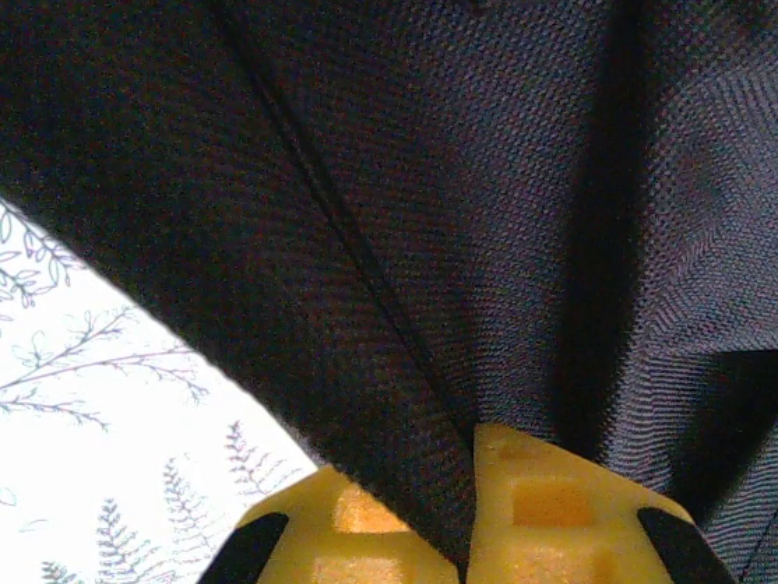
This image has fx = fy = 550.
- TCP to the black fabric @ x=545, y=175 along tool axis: 4.3 cm
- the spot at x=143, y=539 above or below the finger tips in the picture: Below
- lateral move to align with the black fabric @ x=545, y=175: Right 1.8 cm
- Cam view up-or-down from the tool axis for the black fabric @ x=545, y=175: Up
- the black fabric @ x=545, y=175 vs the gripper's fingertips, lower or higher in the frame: Higher
